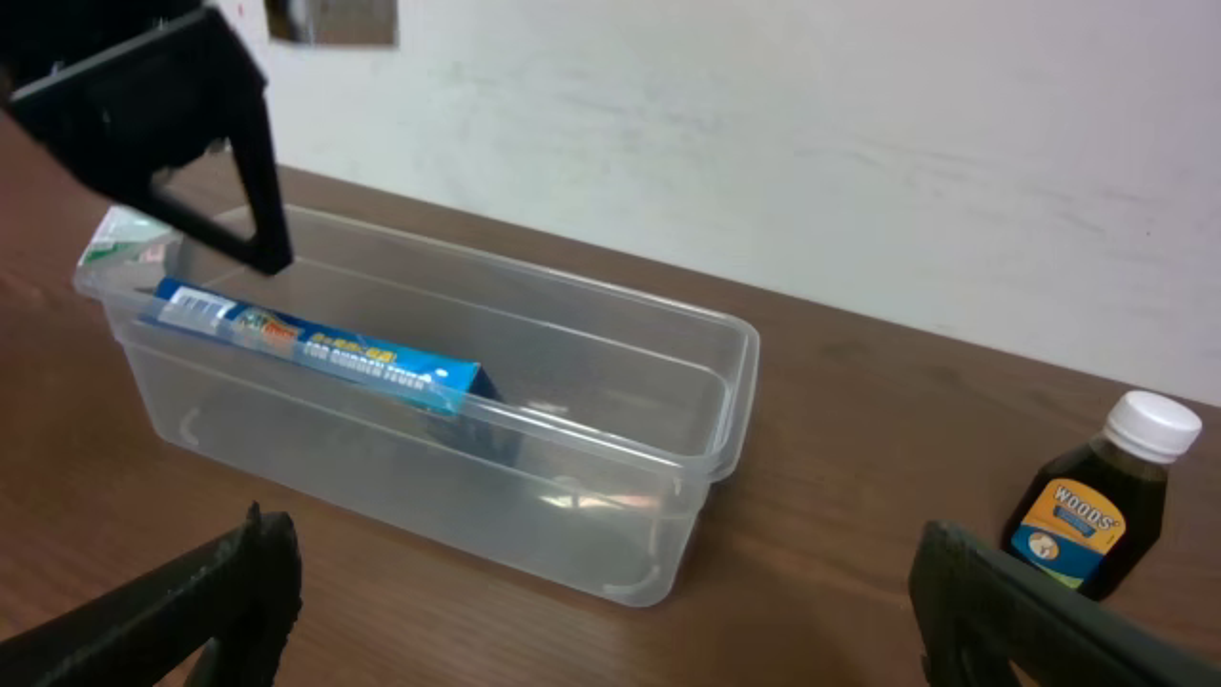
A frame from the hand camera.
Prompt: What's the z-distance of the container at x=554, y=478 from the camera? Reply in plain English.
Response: From the lens, the container at x=554, y=478 is about 240 millimeters away.

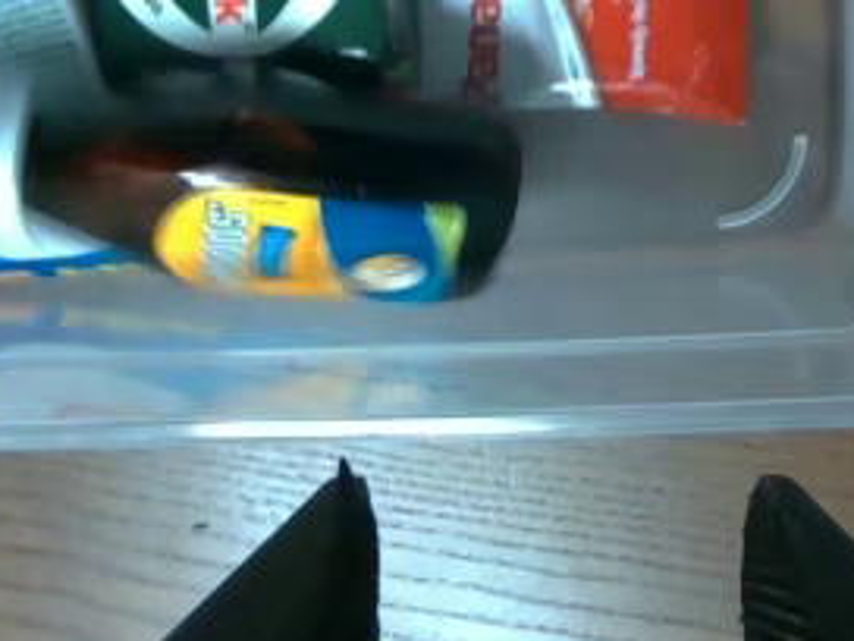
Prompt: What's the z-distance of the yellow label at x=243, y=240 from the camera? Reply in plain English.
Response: From the lens, the yellow label at x=243, y=240 is about 205 millimeters away.

